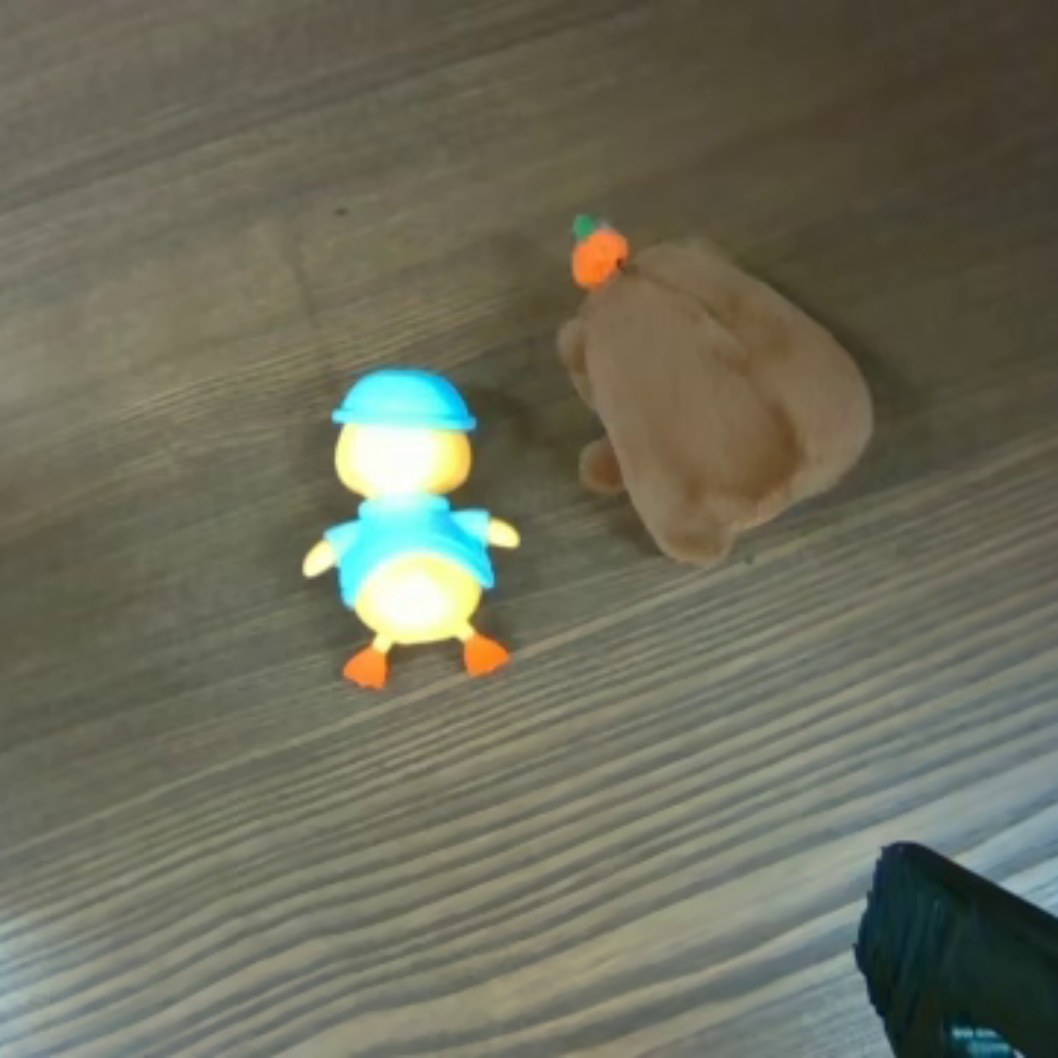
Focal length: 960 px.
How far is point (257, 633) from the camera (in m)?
0.378
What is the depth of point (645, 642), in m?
0.369
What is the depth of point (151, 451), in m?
0.400
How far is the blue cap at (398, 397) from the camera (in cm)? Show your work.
True size ≈ 4.3 cm
Endpoints: (349, 394), (463, 401)
Size in pixels = sqrt((463 - 349)^2 + (401 - 394)^2) = 114 px
Distance from the camera = focal length * true size / size in pixels = 960 * 4.3 / 114 = 36.2 cm
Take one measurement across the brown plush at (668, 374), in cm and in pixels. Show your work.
True size ≈ 10.5 cm
Endpoints: (585, 301), (806, 495)
Size in pixels = sqrt((806 - 585)^2 + (495 - 301)^2) = 294 px
